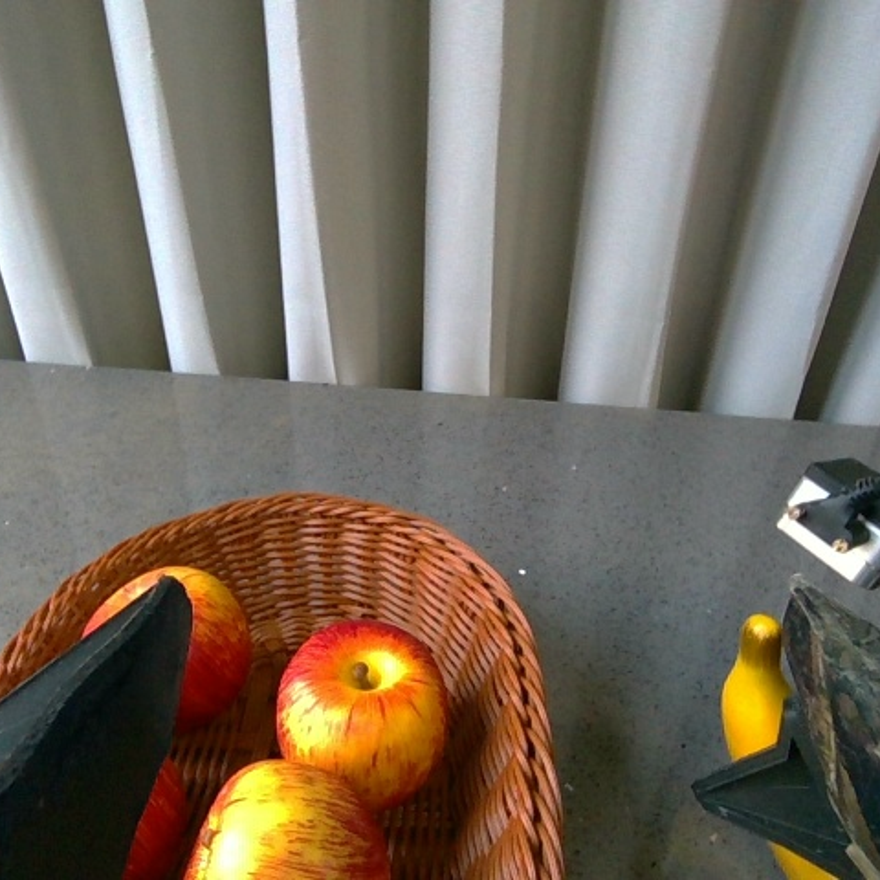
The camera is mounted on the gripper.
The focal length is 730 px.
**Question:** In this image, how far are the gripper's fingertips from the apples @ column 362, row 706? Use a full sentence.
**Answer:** The gap from the gripper tips to the apples @ column 362, row 706 is around 19.5 centimeters.

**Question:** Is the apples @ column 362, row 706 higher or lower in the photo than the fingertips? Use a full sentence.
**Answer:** The apples @ column 362, row 706 is lower in the photo.

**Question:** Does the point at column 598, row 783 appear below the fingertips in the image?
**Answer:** Yes.

